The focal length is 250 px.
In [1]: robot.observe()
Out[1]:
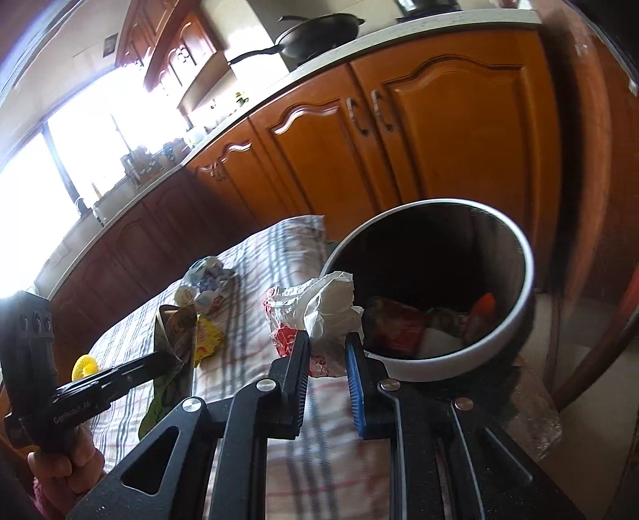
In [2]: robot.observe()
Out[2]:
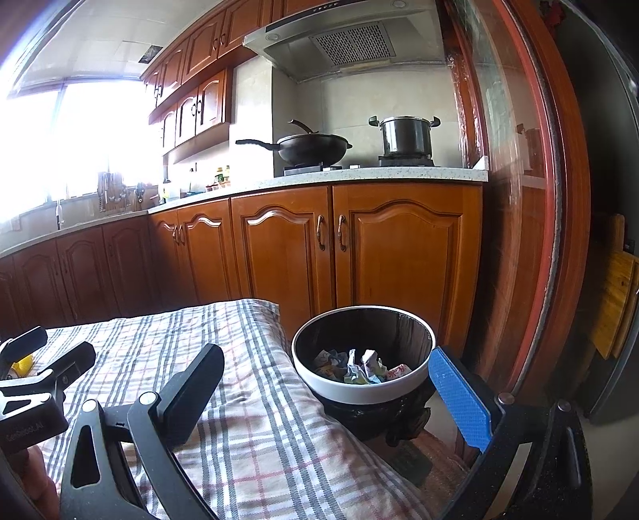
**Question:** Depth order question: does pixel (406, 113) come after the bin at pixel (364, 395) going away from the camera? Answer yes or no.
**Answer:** yes

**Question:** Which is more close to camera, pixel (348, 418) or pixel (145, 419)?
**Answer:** pixel (145, 419)

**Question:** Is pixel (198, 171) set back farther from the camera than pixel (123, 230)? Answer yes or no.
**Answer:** yes

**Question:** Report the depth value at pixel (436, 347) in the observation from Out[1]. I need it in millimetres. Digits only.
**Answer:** 238

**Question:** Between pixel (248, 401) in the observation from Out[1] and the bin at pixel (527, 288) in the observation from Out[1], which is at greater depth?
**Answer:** bin at pixel (527, 288) in the observation from Out[1]

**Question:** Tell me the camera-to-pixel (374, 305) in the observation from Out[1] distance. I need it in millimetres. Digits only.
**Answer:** 248

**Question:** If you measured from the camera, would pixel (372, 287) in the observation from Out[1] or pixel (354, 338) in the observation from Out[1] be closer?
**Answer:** pixel (354, 338) in the observation from Out[1]

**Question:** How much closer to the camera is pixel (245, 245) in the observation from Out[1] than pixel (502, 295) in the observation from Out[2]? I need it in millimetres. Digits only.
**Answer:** 99

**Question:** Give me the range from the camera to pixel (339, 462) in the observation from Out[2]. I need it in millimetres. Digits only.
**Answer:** 164

